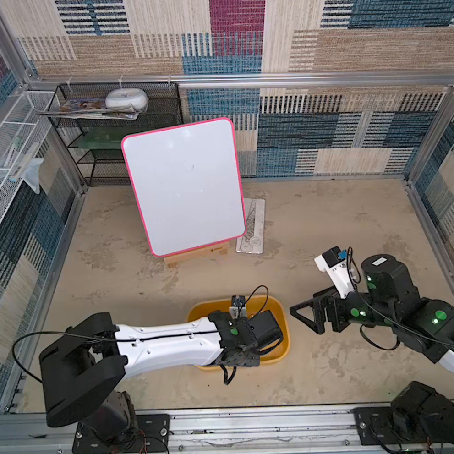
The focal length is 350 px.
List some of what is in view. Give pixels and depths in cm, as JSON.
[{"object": "pink framed whiteboard", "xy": [191, 172], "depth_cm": 89.4}, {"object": "white ruler package", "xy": [251, 241], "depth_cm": 105.6}, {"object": "black wire shelf rack", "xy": [93, 119], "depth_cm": 81.5}, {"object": "white round device", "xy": [132, 99], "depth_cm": 90.1}, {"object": "magazine on shelf", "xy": [74, 109], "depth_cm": 92.5}]
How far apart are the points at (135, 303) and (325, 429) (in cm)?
55.1
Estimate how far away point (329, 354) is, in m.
0.86
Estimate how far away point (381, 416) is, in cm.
76.0
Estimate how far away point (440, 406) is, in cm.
62.7
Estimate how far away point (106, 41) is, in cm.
87.8
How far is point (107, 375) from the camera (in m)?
0.42
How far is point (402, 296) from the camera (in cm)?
55.3
